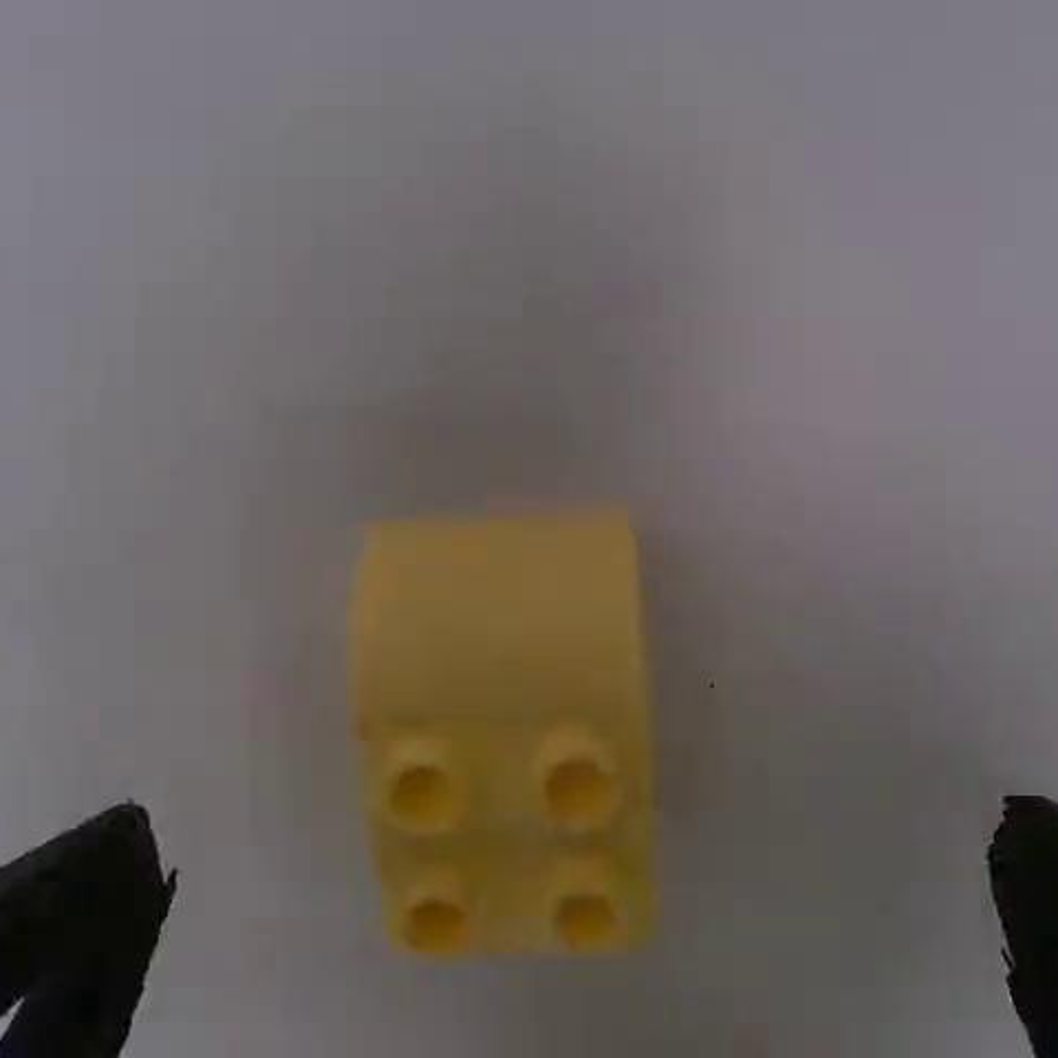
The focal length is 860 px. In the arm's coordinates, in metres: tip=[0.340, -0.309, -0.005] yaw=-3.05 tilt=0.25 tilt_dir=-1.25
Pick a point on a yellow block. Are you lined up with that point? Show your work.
Yellow block: at (510, 741)
Spot straight below the gripper: (581, 849)
Gap right in the image ≈ -0.007 m
Gap up in the image ≈ 0.014 m
Image right, in the arm's axes = (cos(yaw), sin(yaw)) = (cos(-3.05), sin(-3.05)) = (-0.996, -0.091)
Image up, in the arm's axes = (-sin(yaw), cos(yaw)) = (0.091, -0.996)
Move = gap right × image right + gap up × image up = -0.007 × (-0.996, -0.091) + 0.014 × (0.091, -0.996) = (0.008, -0.013) m
Goal = tip + move = (0.340, -0.309) + (0.008, -0.013) = (0.348, -0.322) m
Distance to move = √(0.008² + (-0.013)²) = 0.015 m
Lined up (within 0.02 m)? 0.015 < 0.02, so yes
